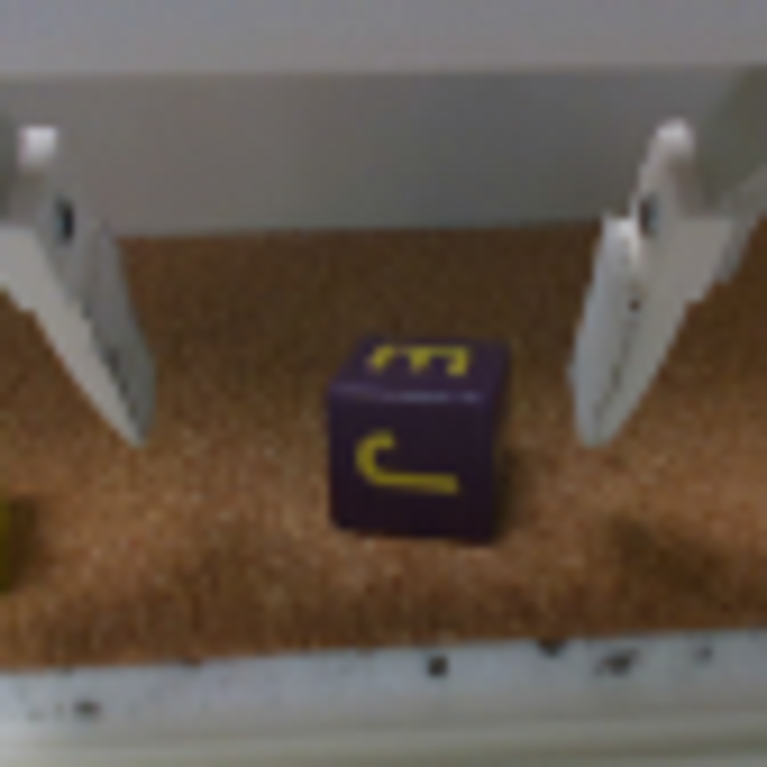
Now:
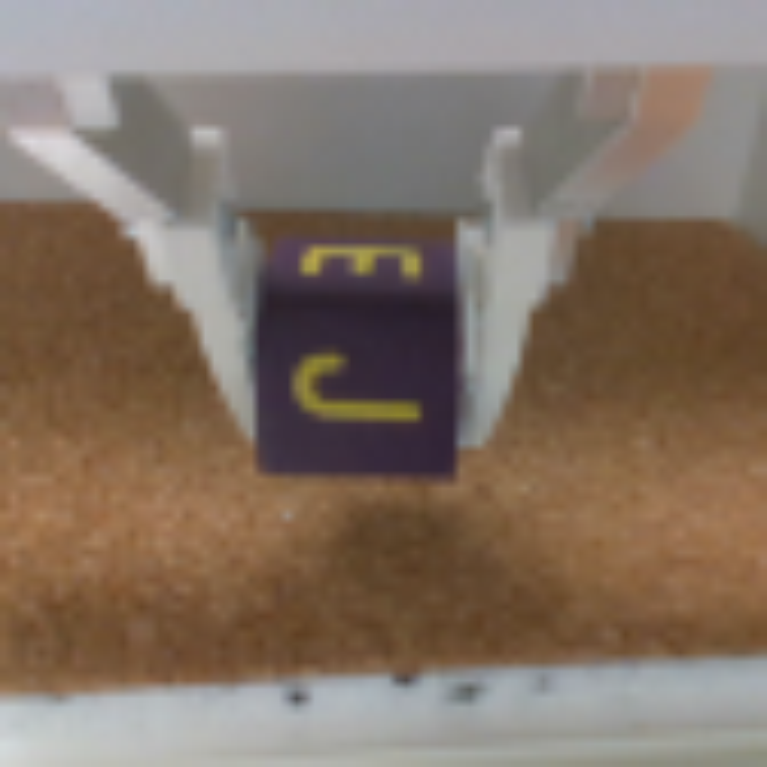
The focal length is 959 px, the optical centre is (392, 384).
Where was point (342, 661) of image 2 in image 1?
[482, 626]
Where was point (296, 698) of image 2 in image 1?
[436, 666]
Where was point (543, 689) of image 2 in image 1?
[702, 658]
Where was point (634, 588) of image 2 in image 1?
out of view
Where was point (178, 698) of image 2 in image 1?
[314, 664]
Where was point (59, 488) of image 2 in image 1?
[185, 472]
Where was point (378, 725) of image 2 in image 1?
[524, 696]
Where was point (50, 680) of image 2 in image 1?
[186, 644]
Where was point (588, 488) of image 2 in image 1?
[732, 459]
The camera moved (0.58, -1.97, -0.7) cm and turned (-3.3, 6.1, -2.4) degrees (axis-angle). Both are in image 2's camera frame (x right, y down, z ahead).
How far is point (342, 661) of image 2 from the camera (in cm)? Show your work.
Match in image 1: (482, 626)
Lens distortion: small
Corrected for the turn = (482, 626) rotated by (3.3, -6.1, 2.4) degrees = (370, 569)
Disparity in y = 569 - 661 = -92 px
Pixels from centre = 569 - 384 = 185 px
Depth = (focal length * move down - pixels from centre * move ahead) / disparity = (959 * (-1.97) - 185 * (-0.7)) / (-92) = (-1889.23 - (-129.5)) / (-92) = -1759.73 / (-92) = 19.1 cm
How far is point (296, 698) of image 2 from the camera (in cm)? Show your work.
Match in image 1: (436, 666)
Lens distortion: small
Corrected for the turn = (436, 666) rotated by (3.3, -6.1, 2.4) degrees = (323, 607)
Disparity in y = 607 - 698 = -91 px
Pixels from centre = 607 - 384 = 223 px
Depth = (focal length * move down - pixels from centre * move ahead) / disparity = (959 * (-1.97) - 223 * (-0.7)) / (-91) = (-1889.23 - (-156.1)) / (-91) = -1733.13 / (-91) = 19.0 cm
